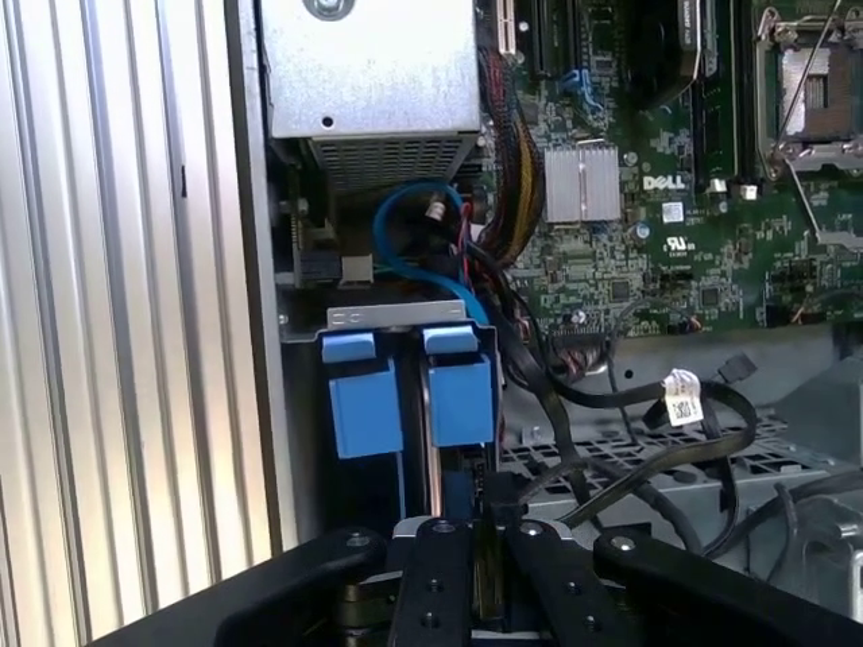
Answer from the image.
Is the silver power-supply box at pixel (372, 80) farther from the camera than the motherboard at pixel (735, 225)? Answer farther if so, closer if not.
closer
Pretend the robot grabs the silver power-supply box at pixel (372, 80) and brings it to the white tag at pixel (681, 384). Does the gripper carry it left or right in the frame?
right
Someone wants to drag the motherboard at pixel (735, 225) to the silver power-supply box at pixel (372, 80). Do they drag it right or left in the picture?
left
With respect to the silver power-supply box at pixel (372, 80), does the white tag appear down or up in the frame?
down
Is the 2.9 cm finger gap wide enough to fit the white tag?
yes
Toward the motherboard at pixel (735, 225): does the white tag go closer to the camera or farther from the camera?
farther
